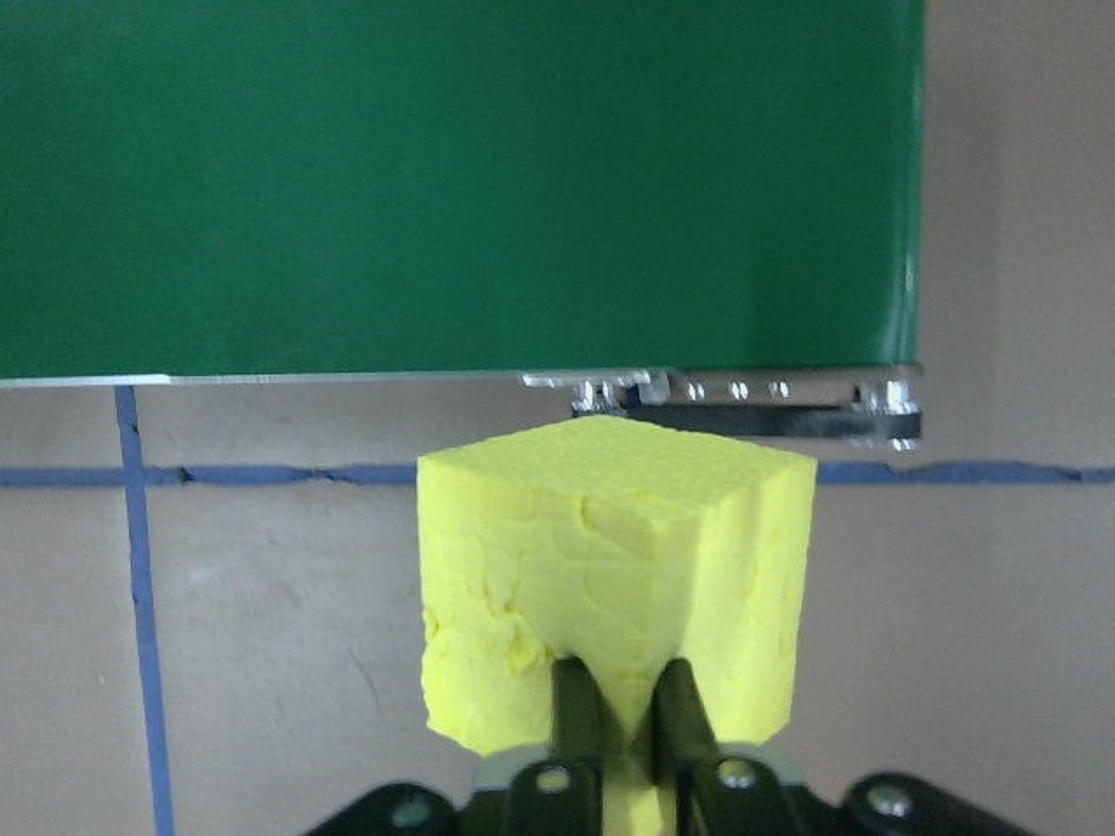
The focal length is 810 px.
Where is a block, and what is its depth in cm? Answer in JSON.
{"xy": [621, 544], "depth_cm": 14.4}
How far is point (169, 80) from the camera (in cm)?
28.6
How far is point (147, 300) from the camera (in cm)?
29.5
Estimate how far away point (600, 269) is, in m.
0.27
